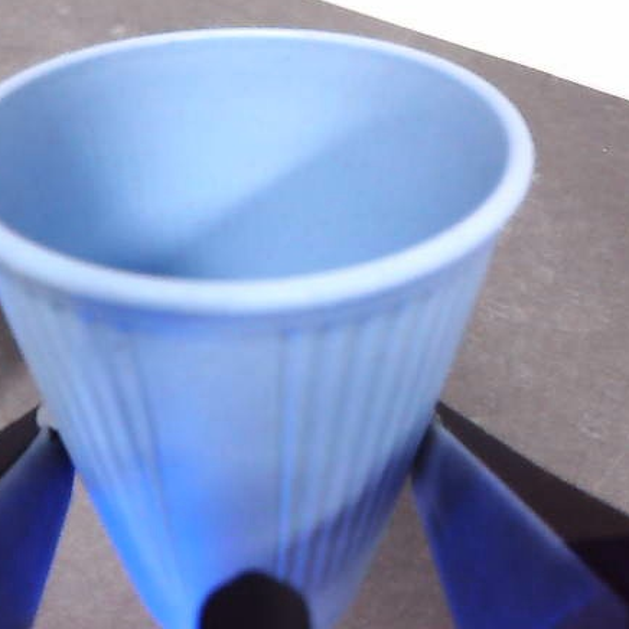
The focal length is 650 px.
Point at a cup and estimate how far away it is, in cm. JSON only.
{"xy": [234, 228], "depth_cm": 13.4}
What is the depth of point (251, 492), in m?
0.082
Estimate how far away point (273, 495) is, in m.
0.083
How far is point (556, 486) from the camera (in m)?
0.093
